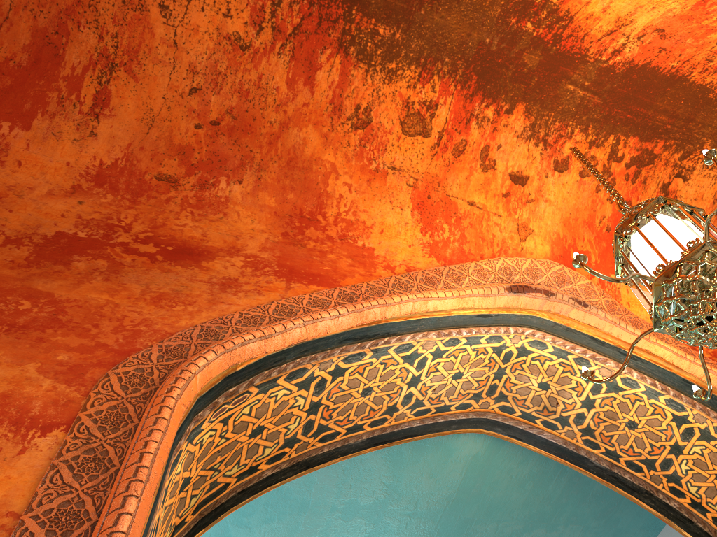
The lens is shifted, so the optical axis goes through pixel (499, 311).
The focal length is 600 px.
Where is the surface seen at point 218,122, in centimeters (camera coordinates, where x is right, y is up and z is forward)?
(-167, 110, 348)

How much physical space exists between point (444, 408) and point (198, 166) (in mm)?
2143

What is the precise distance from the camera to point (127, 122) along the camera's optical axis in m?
3.28

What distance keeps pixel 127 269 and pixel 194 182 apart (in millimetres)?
782

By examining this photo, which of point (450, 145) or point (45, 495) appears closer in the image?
point (45, 495)

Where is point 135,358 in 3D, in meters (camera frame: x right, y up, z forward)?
(-1.41, -0.18, 2.29)

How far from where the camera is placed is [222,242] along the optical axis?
3187mm

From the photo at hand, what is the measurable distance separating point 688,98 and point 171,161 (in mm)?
3285

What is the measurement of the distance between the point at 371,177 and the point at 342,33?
86 cm

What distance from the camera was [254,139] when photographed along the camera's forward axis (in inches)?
139

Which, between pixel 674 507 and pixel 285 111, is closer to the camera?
pixel 285 111

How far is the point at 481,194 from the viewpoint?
161 inches

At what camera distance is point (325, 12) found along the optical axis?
11.4ft

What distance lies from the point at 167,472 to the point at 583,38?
3.23 metres

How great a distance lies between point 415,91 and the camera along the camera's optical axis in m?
3.84

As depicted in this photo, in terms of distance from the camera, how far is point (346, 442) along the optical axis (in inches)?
145

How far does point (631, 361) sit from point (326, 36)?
2831mm

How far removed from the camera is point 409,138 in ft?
12.8

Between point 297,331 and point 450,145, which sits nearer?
point 297,331

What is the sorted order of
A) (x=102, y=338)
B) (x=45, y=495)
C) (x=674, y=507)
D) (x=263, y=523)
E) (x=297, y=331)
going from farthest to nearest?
(x=263, y=523) → (x=674, y=507) → (x=297, y=331) → (x=102, y=338) → (x=45, y=495)

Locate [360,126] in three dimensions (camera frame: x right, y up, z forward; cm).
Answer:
(-92, 117, 378)

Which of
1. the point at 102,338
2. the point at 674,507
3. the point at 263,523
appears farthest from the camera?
the point at 263,523

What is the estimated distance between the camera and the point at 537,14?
11.7ft
